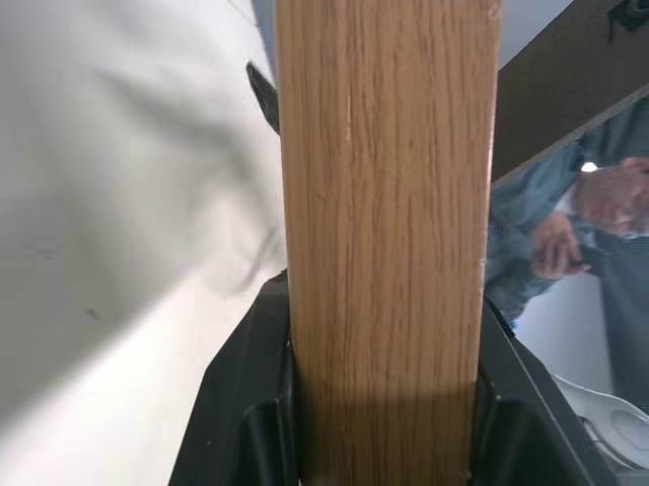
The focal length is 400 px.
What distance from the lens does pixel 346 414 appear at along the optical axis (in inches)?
2.37

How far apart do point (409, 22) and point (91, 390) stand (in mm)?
185

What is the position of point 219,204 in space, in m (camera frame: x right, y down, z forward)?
(-0.086, -0.033, 0.329)

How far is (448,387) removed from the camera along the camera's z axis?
0.196 feet

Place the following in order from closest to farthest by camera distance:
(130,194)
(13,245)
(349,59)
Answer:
(349,59), (13,245), (130,194)

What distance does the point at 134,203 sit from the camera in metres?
0.23

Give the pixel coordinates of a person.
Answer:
[607,201]

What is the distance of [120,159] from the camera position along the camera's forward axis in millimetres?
222

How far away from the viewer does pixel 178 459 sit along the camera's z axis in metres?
0.05

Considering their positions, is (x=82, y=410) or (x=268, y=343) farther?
(x=82, y=410)

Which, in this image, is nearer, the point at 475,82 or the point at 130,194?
the point at 475,82

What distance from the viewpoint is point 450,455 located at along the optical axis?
0.06 metres

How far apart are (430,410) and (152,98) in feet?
0.90

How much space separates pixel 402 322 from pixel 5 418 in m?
0.14

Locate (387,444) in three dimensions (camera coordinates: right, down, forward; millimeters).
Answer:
(10, 31, 61)

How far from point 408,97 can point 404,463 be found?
0.180 feet

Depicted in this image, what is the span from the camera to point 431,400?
0.06m

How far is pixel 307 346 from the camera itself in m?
0.06
